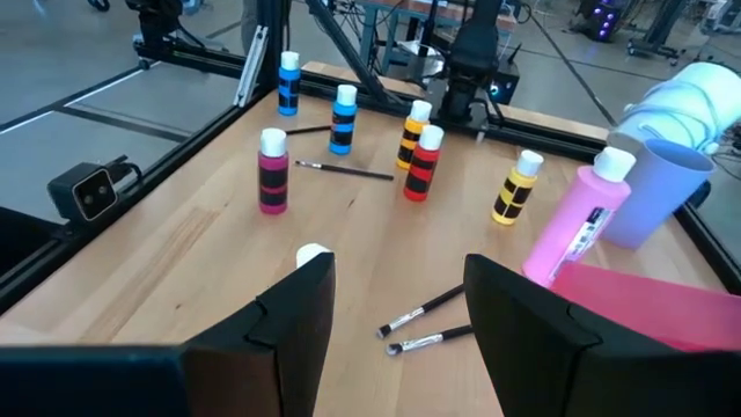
Estimate the straight-line distance from the gripper tips to the yellow bottle seen at (521, 180). Round it.
approx. 15 inches
Estimate the straight-line distance from the gripper tips to the pink black-banded bottle seen at (273, 154). Round it.
approx. 13 inches
